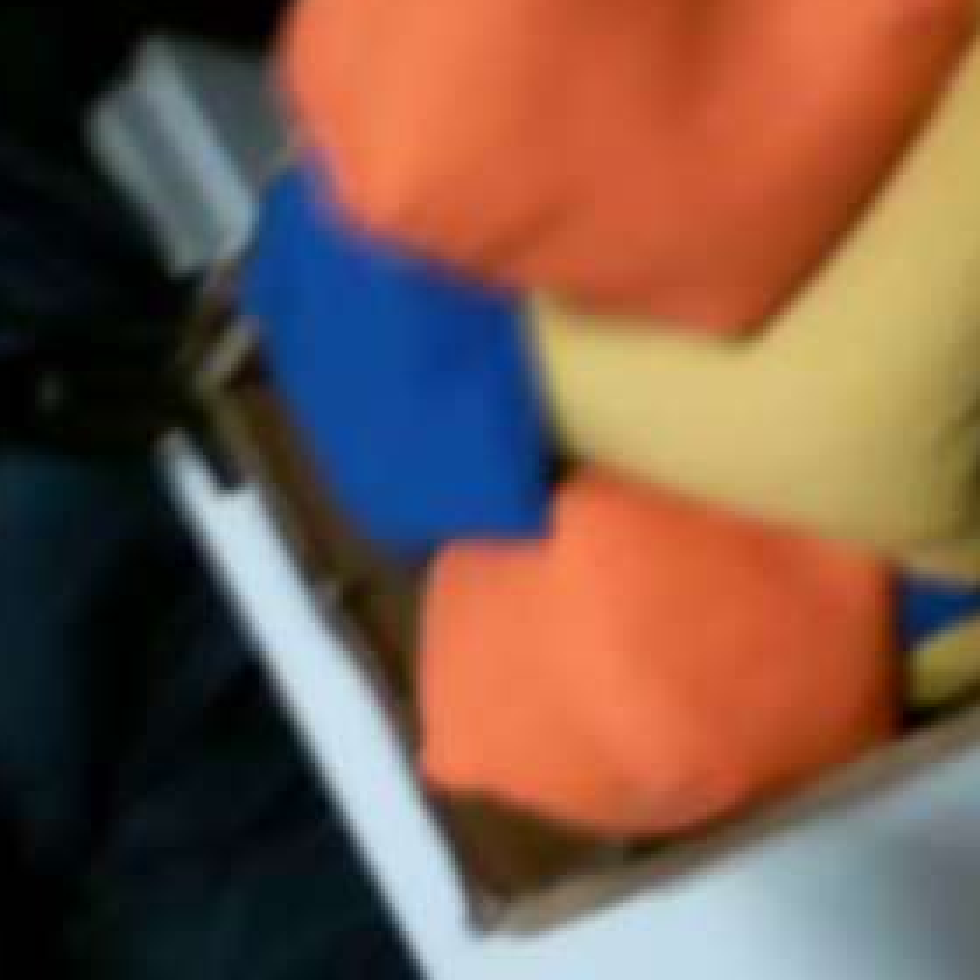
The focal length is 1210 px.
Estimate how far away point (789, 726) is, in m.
0.187
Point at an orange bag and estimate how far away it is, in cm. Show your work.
Position in the image: (638, 673)
Endpoints: (613, 832), (704, 509)
Size in pixels = sqrt((704 - 613)**2 + (832 - 509)**2) = 336 px
Actual size ~ 5.5 cm
Depth = focal length * actual size / size in pixels = 1210 * 5.5 / 336 = 19.8 cm
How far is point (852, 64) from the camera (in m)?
0.132
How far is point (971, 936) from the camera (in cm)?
23.8
